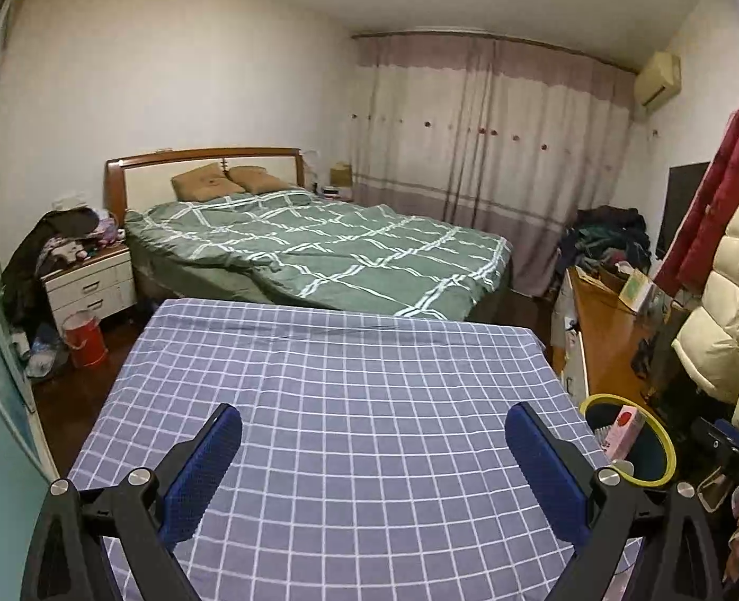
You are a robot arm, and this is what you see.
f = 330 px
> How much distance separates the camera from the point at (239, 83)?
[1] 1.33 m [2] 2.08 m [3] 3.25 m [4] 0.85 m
2
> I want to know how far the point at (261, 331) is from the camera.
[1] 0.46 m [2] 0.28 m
1
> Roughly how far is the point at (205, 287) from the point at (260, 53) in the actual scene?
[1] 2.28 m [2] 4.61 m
1
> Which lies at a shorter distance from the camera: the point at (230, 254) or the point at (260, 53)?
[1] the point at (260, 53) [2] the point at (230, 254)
2
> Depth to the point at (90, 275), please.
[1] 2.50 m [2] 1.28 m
2
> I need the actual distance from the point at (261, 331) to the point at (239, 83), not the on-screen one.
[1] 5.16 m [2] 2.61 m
2
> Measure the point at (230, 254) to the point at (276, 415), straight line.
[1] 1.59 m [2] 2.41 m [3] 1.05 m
3
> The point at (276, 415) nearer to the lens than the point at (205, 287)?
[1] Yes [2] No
1
